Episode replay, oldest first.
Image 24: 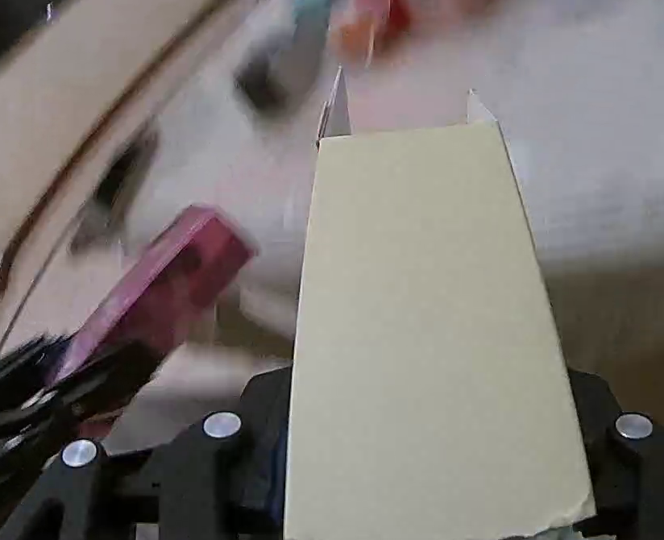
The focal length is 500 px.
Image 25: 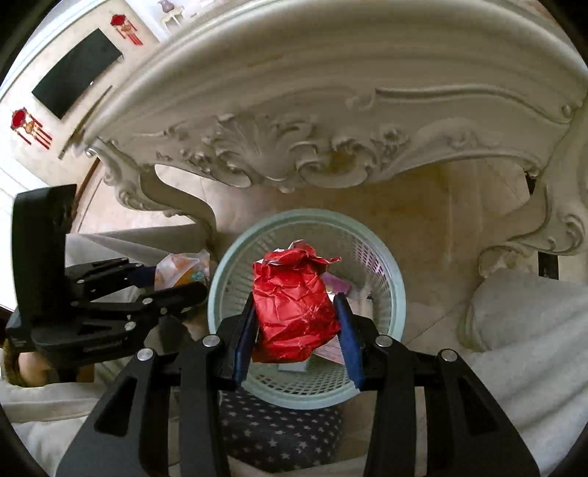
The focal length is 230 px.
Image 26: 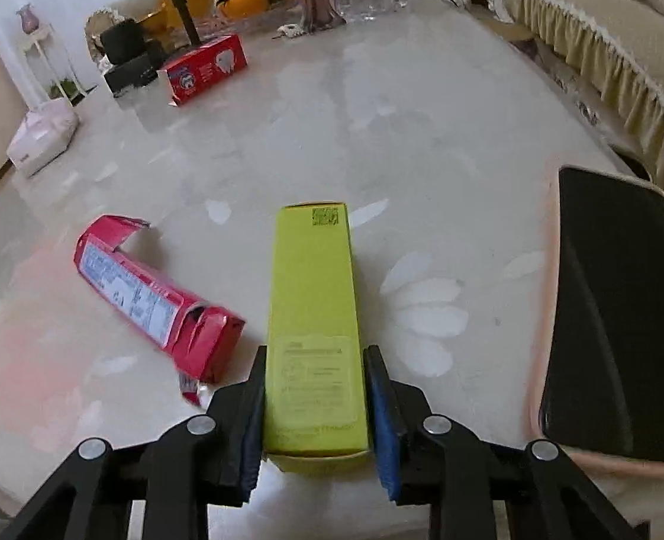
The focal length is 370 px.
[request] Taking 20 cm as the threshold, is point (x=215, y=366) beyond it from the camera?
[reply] no
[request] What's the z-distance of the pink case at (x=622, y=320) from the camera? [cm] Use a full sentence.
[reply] The pink case at (x=622, y=320) is at a depth of 10.1 cm.
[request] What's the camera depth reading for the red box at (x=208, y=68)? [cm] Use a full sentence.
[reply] In camera coordinates, the red box at (x=208, y=68) has a depth of 35.3 cm.
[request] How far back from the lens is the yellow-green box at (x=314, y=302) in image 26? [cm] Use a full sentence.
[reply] The scene depth at the yellow-green box at (x=314, y=302) in image 26 is 11.7 cm.
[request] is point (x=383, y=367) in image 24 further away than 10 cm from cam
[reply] no
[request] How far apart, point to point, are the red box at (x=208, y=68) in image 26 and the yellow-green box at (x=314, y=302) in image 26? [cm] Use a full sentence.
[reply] The straight-line distance between the red box at (x=208, y=68) in image 26 and the yellow-green box at (x=314, y=302) in image 26 is 36.4 cm.
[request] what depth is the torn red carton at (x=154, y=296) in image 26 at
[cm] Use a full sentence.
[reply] The camera sees the torn red carton at (x=154, y=296) in image 26 at a depth of 14.0 cm.
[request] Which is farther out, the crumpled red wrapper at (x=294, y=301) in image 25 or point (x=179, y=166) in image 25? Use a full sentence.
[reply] Of the crumpled red wrapper at (x=294, y=301) in image 25 and point (x=179, y=166) in image 25, the more remote from the camera is point (x=179, y=166) in image 25.
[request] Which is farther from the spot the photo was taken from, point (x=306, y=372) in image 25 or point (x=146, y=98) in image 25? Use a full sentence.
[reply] Between point (x=306, y=372) in image 25 and point (x=146, y=98) in image 25, the greater distance from the camera belongs to point (x=306, y=372) in image 25.
